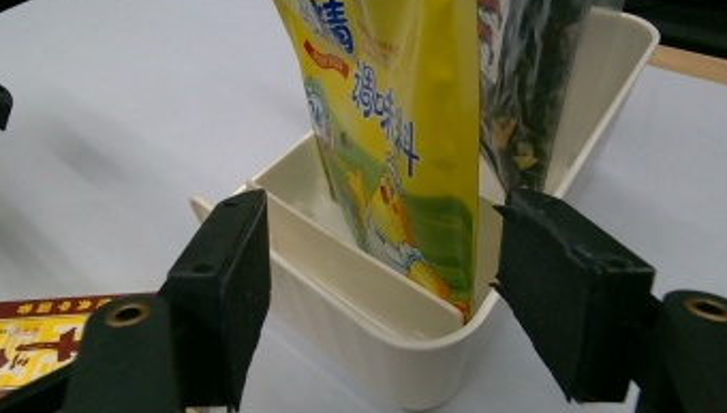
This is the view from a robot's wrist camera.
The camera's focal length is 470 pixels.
When you look at this picture and think about how far things are from the camera, which would you say is nearer, the point at [311, 208] or the point at [546, 99]?

point at [546, 99]

When you look at this picture and think about how far things are from the camera, which would you say is nearer, the point at [370, 18] or the point at [159, 135]?

point at [370, 18]

When you look at this picture and think about how far things are from the camera, which would you say is nearer, the point at [396, 110] or the point at [67, 33]?

point at [396, 110]

From this vantage point, how far off is the point at [159, 54], in cm?

45.1

What is the Euclidean distance between the point at [67, 33] and the point at [370, 18], in cm?

50.8

